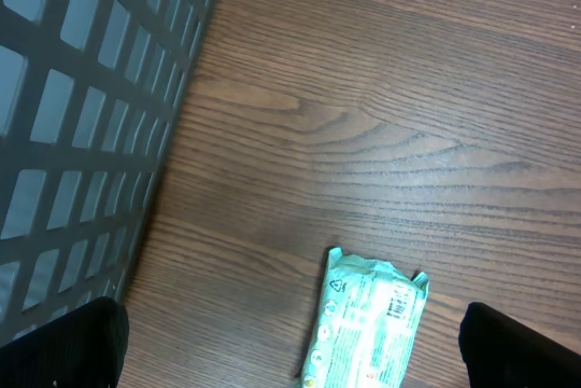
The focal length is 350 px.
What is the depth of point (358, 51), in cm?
27.8
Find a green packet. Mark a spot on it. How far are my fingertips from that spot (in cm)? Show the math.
Where the fingertips would meet: at (284, 318), depth ≈ 9.5 cm
Green packet: at (371, 300), depth ≈ 25.8 cm
Ahead = object depth − fingertip depth = 25.8 − 9.5 = 16.3 cm
Right of the fingertips ≈ 6.3 cm
Down from the fingertips ≈ 4.4 cm
Straight-line distance = √(ahead² + right² + down²) = √(16.3² + 6.3² + 4.4²) = 18.0 cm
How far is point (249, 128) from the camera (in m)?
0.286
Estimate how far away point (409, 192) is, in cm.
27.7
